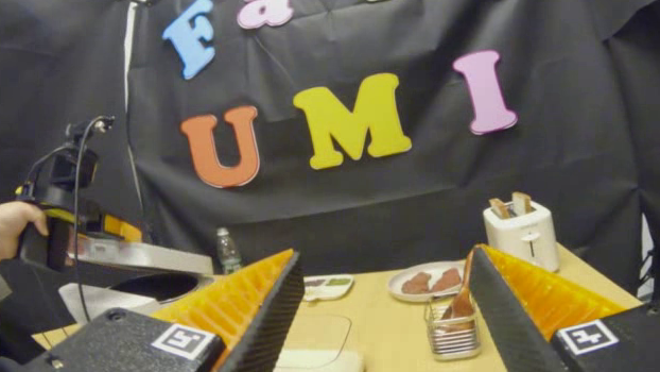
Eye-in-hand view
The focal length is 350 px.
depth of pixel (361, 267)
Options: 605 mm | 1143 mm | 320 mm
1143 mm
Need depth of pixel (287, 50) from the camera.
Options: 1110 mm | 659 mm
1110 mm
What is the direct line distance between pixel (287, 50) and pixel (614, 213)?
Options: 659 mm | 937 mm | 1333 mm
1333 mm
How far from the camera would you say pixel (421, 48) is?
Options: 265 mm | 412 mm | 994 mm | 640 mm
994 mm
